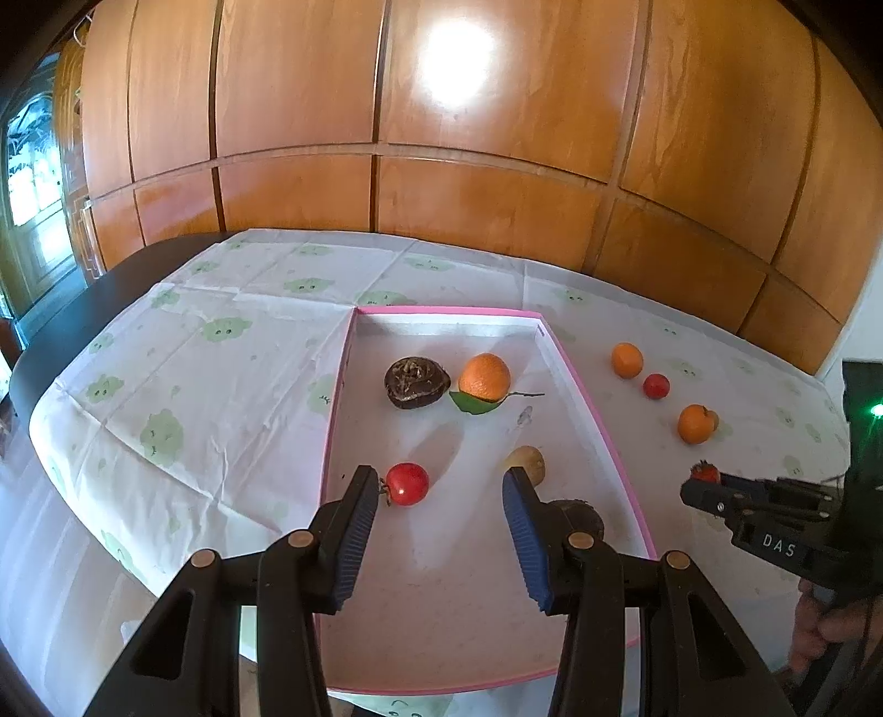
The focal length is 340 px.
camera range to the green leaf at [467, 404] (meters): 0.256
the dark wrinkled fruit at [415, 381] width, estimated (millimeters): 47
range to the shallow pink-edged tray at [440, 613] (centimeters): 15.5
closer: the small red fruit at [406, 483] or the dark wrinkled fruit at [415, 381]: small red fruit
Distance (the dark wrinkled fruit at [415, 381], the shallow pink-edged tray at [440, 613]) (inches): 6.3
